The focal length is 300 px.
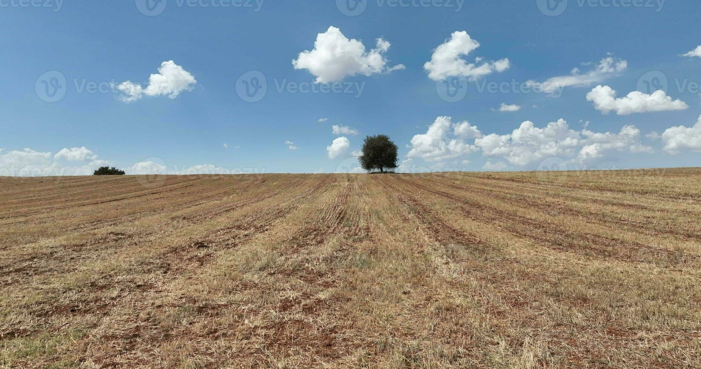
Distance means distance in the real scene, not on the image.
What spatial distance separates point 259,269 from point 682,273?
1035cm

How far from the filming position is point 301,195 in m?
26.0

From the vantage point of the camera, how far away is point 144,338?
15.3 feet

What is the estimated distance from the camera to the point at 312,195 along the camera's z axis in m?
25.5

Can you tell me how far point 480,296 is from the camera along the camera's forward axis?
6012mm

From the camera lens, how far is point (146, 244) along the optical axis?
10.5m

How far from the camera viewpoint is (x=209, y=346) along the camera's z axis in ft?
14.3

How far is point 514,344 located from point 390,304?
7.05 ft

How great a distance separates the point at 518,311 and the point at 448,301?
1.19 m

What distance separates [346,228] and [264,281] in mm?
6277

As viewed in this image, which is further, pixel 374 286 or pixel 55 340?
pixel 374 286

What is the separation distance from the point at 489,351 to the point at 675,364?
2254 mm

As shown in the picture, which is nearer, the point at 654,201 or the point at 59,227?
the point at 59,227

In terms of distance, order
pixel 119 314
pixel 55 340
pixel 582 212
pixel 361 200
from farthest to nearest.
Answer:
pixel 361 200 > pixel 582 212 > pixel 119 314 > pixel 55 340

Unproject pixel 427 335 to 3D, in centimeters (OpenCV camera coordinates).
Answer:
(118, 233, 461)

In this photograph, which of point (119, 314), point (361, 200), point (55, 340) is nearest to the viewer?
point (55, 340)

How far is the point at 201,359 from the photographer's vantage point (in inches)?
160

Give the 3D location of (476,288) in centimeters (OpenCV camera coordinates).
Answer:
(269, 223, 641)

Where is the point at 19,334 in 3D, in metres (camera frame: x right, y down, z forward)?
(-5.25, 2.38, 4.76)

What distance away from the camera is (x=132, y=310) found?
563cm

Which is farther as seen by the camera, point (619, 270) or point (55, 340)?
point (619, 270)

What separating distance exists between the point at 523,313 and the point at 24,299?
9.57 m

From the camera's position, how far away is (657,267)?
7.56 meters
